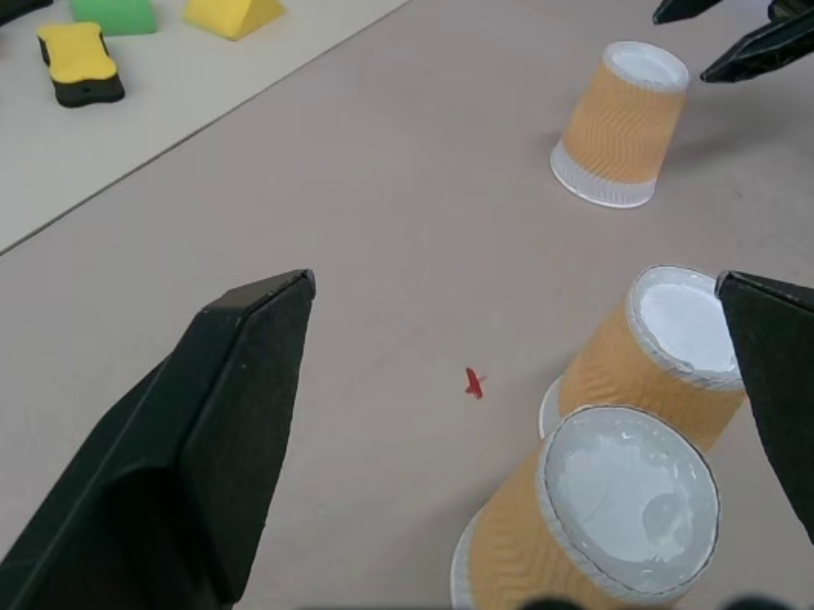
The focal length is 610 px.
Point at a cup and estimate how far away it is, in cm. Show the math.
Pixel: (609, 155)
Edge pixels: (593, 202), (645, 45)
Size in pixels = sqrt((645 - 593)^2 + (202 - 45)^2) = 165 px
Actual size: about 9.8 cm
Depth = focal length * actual size / size in pixels = 610 * 9.8 / 165 = 36.2 cm
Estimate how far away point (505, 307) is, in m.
0.30
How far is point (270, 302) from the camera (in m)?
0.08
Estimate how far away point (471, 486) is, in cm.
23.5
